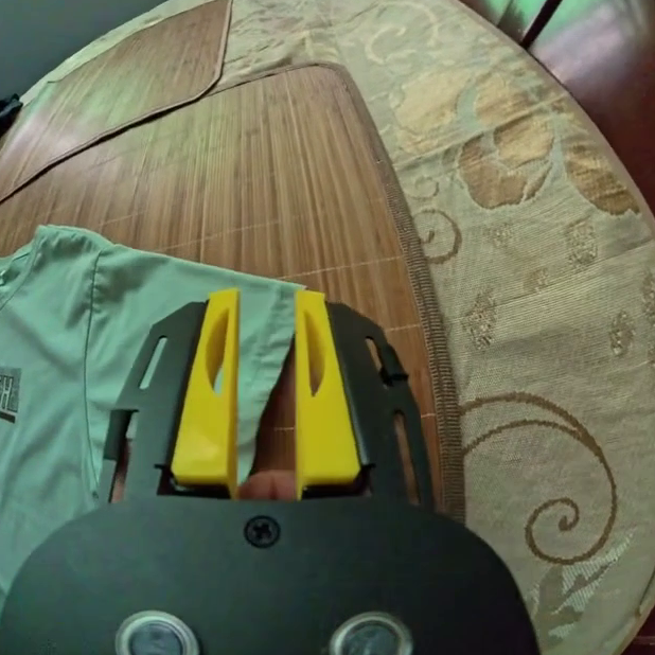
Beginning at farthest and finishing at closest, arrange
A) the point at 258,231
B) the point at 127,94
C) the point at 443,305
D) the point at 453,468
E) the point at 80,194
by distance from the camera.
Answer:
the point at 127,94
the point at 80,194
the point at 258,231
the point at 443,305
the point at 453,468

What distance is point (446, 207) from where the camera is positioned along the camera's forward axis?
22.4 centimetres

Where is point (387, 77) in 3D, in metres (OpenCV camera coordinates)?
(0.084, -0.284, 0.269)

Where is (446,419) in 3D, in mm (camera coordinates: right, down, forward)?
(82, 62, 191)

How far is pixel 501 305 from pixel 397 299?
76 millimetres

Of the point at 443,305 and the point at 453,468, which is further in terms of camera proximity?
the point at 443,305

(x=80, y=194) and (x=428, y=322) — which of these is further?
(x=80, y=194)

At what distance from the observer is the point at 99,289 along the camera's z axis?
0.799 feet

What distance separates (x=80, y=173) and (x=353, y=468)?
54.1 centimetres

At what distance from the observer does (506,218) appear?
19.9 centimetres

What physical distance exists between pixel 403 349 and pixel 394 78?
0.301 metres

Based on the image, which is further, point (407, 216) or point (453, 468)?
point (407, 216)

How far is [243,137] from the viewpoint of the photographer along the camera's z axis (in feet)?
0.944

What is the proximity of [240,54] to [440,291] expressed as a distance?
0.495 metres

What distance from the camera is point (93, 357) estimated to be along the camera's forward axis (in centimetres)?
22.9

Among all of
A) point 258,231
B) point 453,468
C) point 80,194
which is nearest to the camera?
point 453,468

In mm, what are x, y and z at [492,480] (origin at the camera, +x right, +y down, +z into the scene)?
(115, 103, 173)

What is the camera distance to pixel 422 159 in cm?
23.9

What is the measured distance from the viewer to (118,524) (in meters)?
0.040

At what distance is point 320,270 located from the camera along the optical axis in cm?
23.3

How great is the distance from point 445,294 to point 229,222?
0.658 ft

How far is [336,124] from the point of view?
10.76 inches

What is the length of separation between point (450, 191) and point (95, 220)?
40.5 cm
